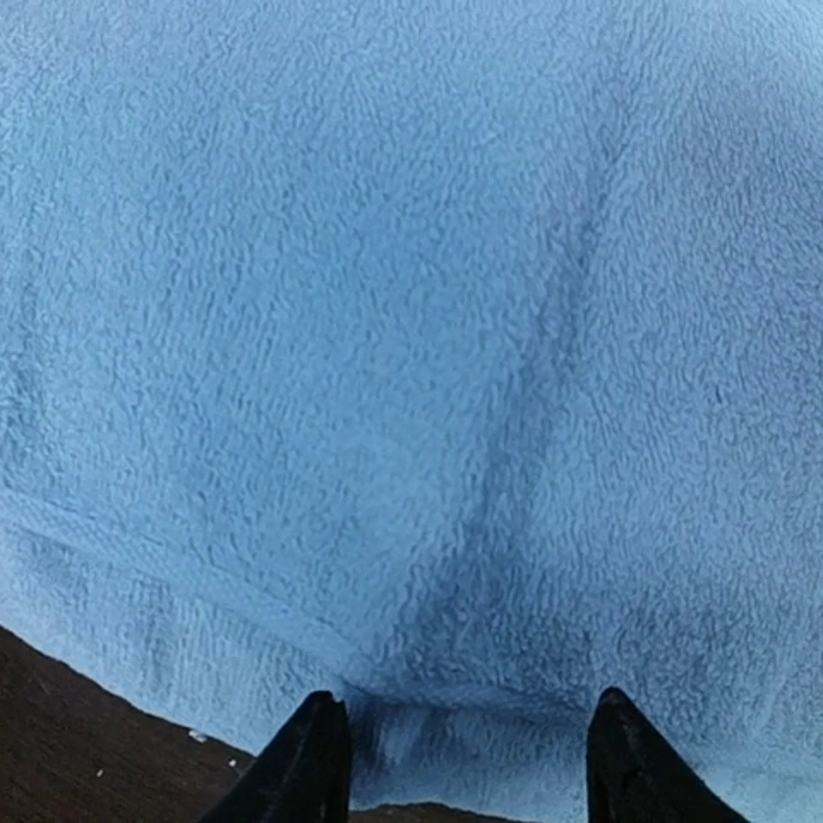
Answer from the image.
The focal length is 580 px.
| Camera frame vertical offset sign from the tool axis for the towel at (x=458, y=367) | up |
